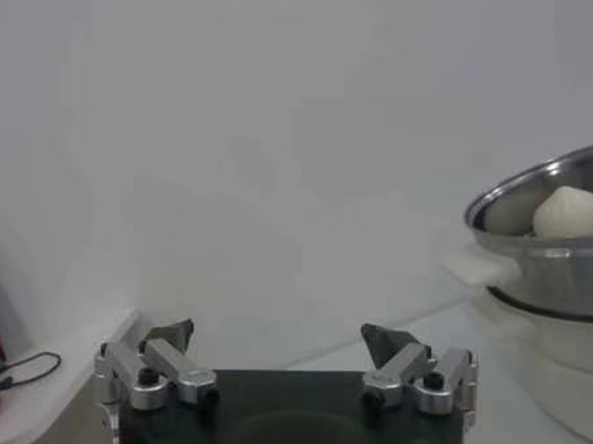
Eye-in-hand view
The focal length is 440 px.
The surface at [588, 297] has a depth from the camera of 14 in.
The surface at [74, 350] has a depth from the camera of 25 in.
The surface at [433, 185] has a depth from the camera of 29 in.
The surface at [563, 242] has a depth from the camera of 14 in.
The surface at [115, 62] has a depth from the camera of 27 in.
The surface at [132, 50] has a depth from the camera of 27 in.
